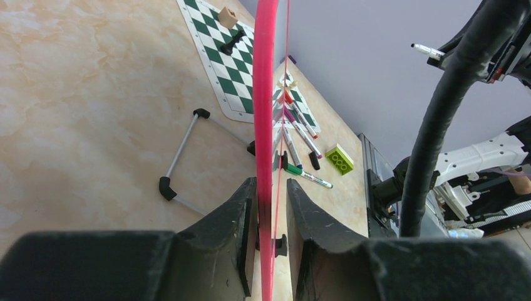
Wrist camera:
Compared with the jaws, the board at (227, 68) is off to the left.
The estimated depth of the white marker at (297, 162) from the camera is fifty-one centimetres.
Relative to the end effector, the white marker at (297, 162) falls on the right.
